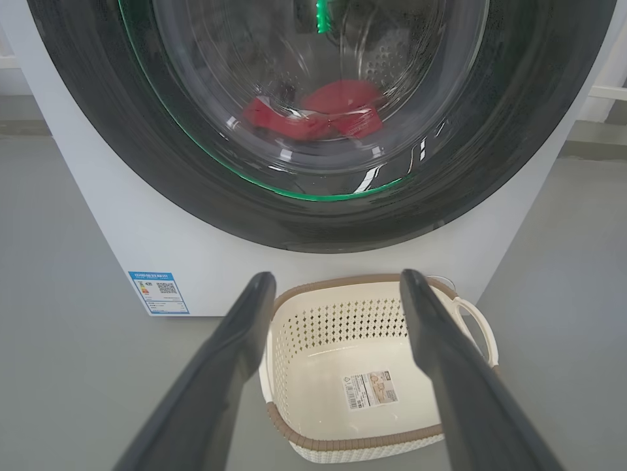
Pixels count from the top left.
(1) How far away from the viewer does the surface at (x=123, y=232) sit?
(a) 25 cm
(b) 47 cm
Solution: (b) 47 cm
(2) As seen in the photo, which lies farther from the camera: the surface at (x=245, y=228) or the surface at (x=31, y=123)?
(a) the surface at (x=31, y=123)
(b) the surface at (x=245, y=228)
Solution: (a) the surface at (x=31, y=123)
(3) Tell me how far into the scene the surface at (x=183, y=116) sits, measured from the camera.
(a) 21 cm
(b) 35 cm
Solution: (b) 35 cm
(4) For this photo, is the surface at (x=366, y=430) or the surface at (x=545, y=217) closer to the camera?
(a) the surface at (x=366, y=430)
(b) the surface at (x=545, y=217)
Solution: (a) the surface at (x=366, y=430)
(5) Give me the depth of the surface at (x=298, y=184).
(a) 39 cm
(b) 20 cm
Solution: (a) 39 cm
